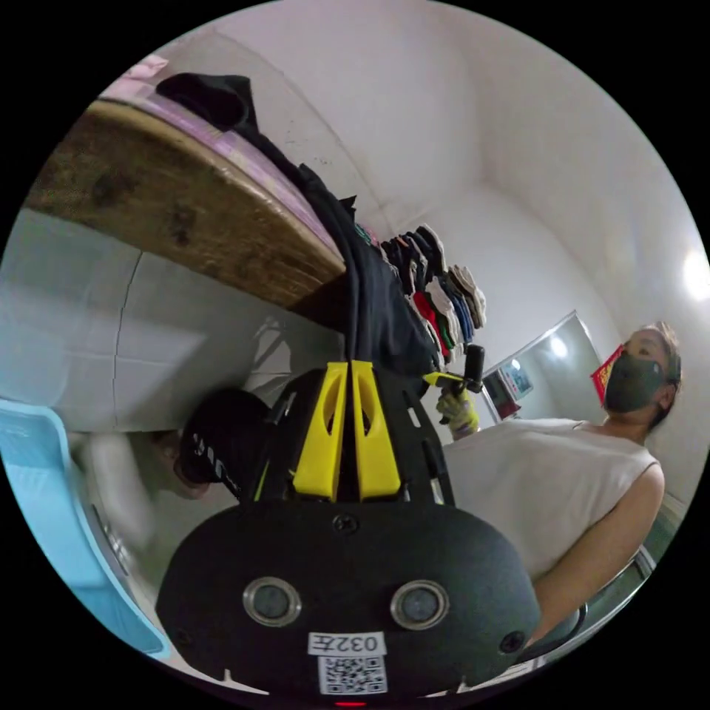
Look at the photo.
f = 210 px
> Let me know whether the spot at 418,279 is farther from the camera than 80 cm.
yes
> Could you estimate how far the spot at 501,254 is from the camera (centimeters)? No need to be exact. Tell me briefly.
Estimated at 166 cm.
> Who is nearer to the camera, the spot at 450,193 or the spot at 389,461? Tell me briefly.
Going with the spot at 389,461.
> More than 390 cm between the camera and the spot at 484,268?
no
> Can you see whether the spot at 319,463 or the spot at 460,291 is farther from the camera? Tell me briefly.
It would be the spot at 460,291.
> In the actual world, the spot at 501,254 is how far from the spot at 319,463 (centimeters)? No need to be exact. Tell me briefly.
I get 247 cm.
> How long would a straight line from the spot at 460,291 to the spot at 484,268 be (centimeters)? No need to be exact. Tell me briefly.
That's roughly 141 cm.
